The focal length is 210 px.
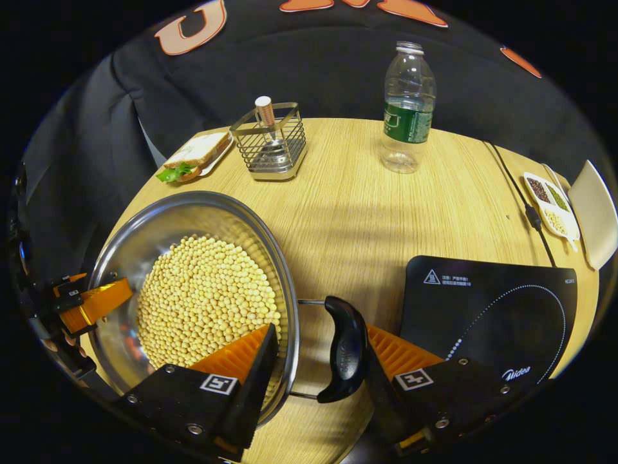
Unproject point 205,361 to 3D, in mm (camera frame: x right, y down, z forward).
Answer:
(-52, 72, 73)

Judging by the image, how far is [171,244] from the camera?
0.21 metres

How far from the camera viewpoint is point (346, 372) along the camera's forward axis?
7.6 centimetres

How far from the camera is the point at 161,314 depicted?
16.5 centimetres

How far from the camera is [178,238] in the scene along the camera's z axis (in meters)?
0.21

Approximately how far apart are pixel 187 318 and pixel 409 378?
0.637 ft

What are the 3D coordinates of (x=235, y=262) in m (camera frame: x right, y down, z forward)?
(-0.073, 0.034, 0.194)

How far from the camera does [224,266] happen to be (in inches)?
7.57

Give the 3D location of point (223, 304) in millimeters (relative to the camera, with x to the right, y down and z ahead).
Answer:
(-80, 76, 169)

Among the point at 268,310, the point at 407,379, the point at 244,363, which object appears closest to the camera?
the point at 407,379

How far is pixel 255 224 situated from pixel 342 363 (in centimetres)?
11.6

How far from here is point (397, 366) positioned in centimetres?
6.5

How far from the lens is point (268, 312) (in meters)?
0.16

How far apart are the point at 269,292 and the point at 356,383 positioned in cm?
11.6

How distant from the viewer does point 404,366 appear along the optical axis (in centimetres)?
6.4

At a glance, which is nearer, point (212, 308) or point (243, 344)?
point (243, 344)

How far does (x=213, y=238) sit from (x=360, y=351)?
0.19 metres

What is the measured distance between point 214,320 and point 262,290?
0.191 ft

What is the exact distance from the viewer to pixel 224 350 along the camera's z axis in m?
0.09

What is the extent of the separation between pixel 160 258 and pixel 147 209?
7.2cm

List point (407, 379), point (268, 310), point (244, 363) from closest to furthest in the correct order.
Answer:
point (407, 379), point (244, 363), point (268, 310)

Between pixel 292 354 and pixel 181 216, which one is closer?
pixel 292 354

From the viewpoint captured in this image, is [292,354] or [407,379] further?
[292,354]
